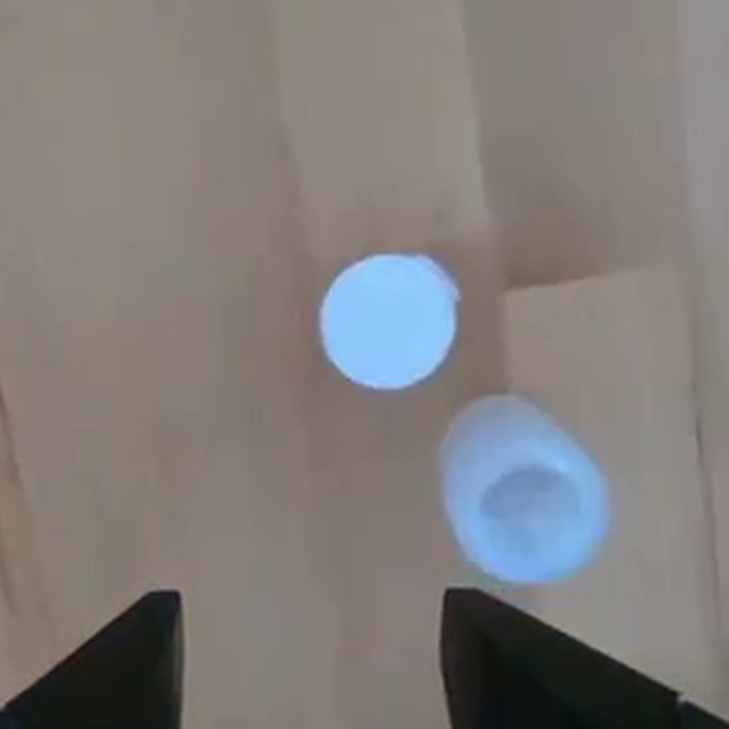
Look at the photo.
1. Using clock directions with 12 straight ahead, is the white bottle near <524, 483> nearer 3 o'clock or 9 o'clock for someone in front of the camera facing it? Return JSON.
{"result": "9 o'clock"}
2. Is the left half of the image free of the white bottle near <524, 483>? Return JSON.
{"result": "yes"}
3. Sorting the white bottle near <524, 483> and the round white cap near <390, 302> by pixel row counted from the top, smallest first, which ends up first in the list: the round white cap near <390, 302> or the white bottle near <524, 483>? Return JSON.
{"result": "the round white cap"}
